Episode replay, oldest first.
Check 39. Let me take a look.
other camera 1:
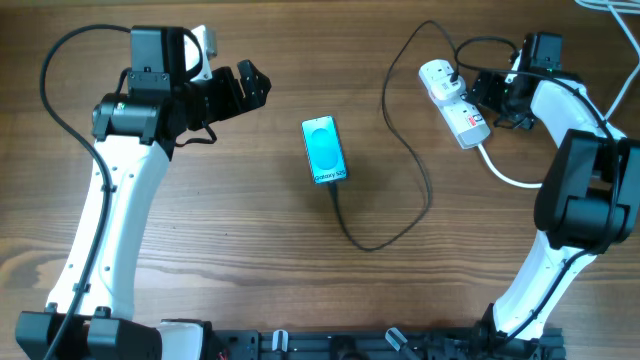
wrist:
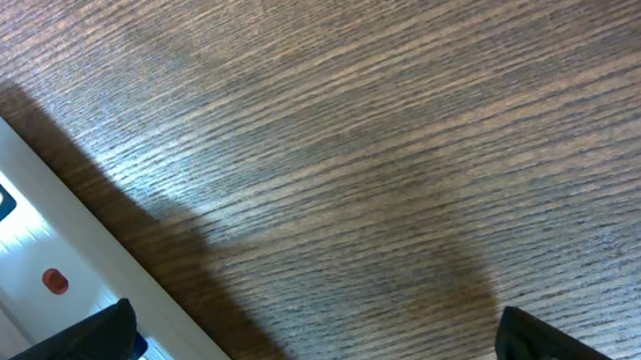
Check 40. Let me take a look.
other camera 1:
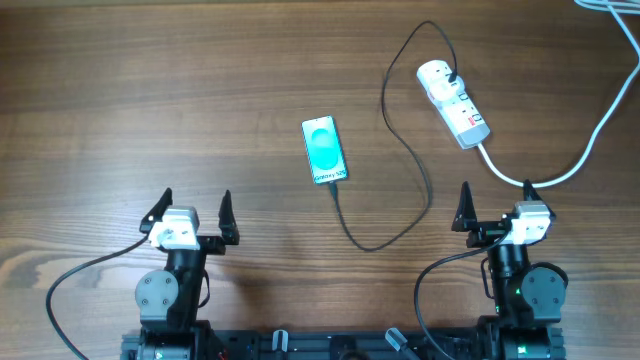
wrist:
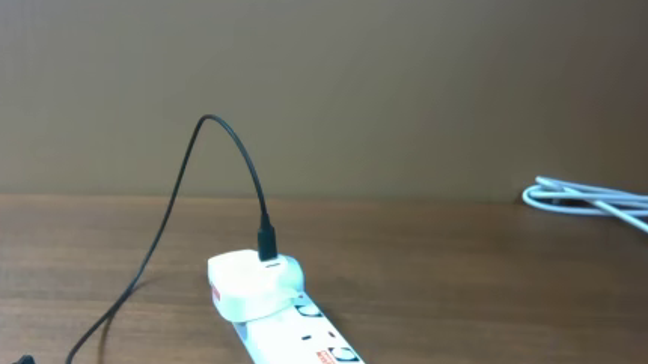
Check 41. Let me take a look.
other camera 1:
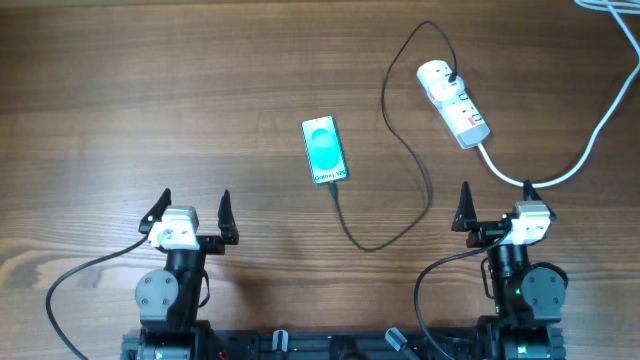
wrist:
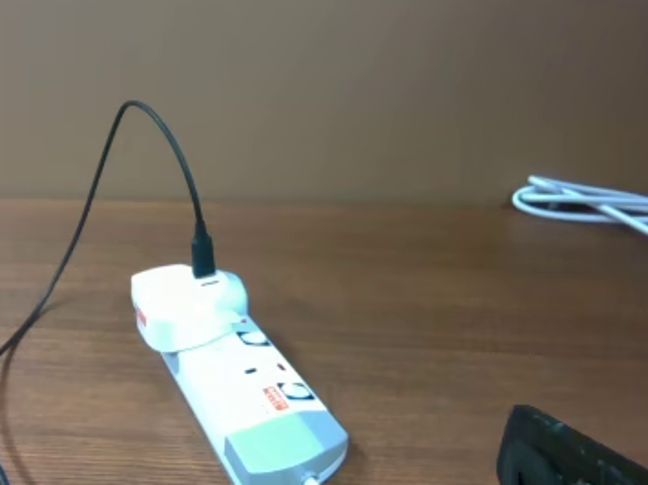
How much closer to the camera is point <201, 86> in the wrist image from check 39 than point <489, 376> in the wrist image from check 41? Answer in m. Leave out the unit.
0.311
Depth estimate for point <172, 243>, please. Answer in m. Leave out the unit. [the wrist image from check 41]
0.539
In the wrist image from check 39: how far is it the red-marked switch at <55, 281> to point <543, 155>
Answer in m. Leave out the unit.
0.132
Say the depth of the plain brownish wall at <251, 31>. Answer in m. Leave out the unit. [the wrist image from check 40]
0.566
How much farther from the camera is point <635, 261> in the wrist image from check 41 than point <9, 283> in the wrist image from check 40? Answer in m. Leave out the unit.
0.165
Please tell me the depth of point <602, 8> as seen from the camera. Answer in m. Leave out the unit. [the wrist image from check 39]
0.090
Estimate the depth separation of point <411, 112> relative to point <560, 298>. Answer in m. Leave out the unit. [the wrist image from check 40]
0.157
